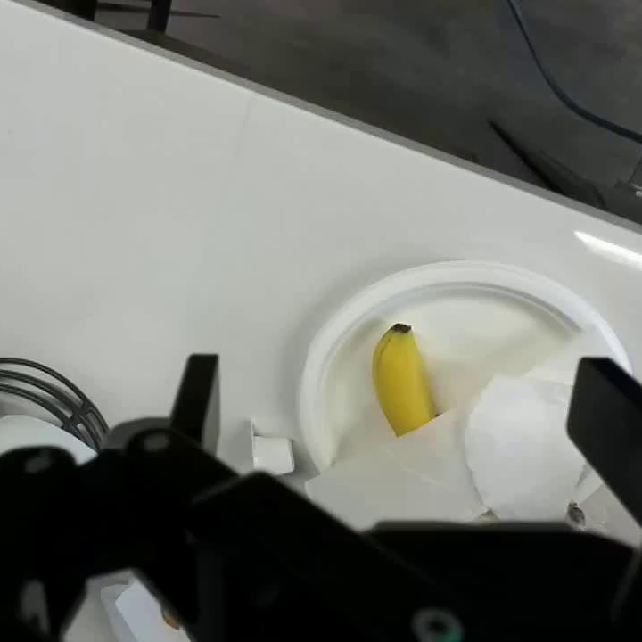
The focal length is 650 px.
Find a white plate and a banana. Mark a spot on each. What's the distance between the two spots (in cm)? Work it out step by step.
White plate: pixel (492, 317), depth ≈ 44.1 cm
Banana: pixel (397, 362), depth ≈ 44.2 cm
Difference in the image plane ≈ 7.1 cm
Depth difference = 44.2 - 44.1 = 0.1 cm
Total distance = √(difference in the image plane² + depth difference²) = √(7.1² + 0.1²) = 7.1 cm
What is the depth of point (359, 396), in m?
0.48
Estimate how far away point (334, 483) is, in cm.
48.5
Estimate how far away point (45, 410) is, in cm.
54.6
